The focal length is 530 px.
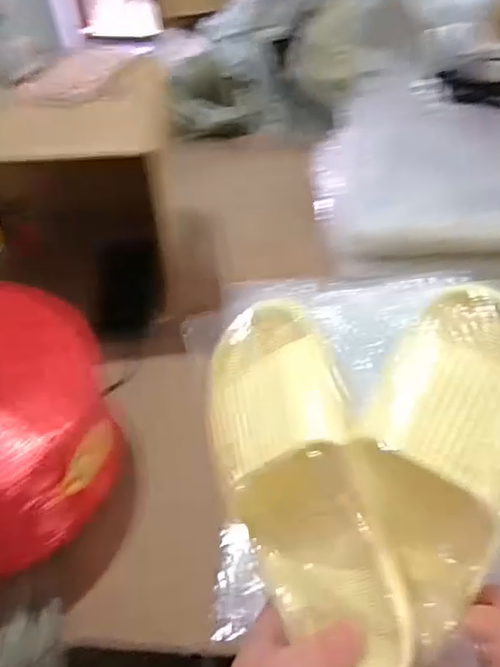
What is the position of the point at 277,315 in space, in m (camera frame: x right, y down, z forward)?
(0.022, -0.014, 0.401)

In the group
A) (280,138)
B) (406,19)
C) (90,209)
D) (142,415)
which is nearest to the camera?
(142,415)

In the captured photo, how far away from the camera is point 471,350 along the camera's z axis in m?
0.33

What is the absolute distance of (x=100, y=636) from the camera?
485 millimetres

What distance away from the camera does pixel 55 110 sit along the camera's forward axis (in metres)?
0.69

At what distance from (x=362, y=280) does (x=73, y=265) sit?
0.42m

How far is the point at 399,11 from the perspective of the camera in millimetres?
2290

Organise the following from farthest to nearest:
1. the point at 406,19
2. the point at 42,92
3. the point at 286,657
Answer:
the point at 406,19 → the point at 42,92 → the point at 286,657

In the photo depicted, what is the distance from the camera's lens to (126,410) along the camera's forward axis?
0.62m

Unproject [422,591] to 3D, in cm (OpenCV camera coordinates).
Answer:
(11.2, 16.6, 33.2)

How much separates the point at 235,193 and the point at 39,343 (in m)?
1.01

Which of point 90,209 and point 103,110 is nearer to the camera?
point 103,110

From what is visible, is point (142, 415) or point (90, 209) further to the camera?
point (90, 209)

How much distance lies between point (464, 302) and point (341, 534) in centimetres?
17.6

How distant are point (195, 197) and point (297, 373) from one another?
1087 millimetres

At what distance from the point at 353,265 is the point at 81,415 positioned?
0.47 m

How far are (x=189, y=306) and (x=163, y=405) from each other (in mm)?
145

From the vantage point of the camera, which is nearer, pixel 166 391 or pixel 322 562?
pixel 322 562

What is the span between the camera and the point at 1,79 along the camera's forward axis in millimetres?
770

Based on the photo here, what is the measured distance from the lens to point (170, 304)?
2.287 ft

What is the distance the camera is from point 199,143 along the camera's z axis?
130.2 centimetres

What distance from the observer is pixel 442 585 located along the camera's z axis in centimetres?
33.0

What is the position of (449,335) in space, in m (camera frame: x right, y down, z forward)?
(0.131, 0.001, 0.334)
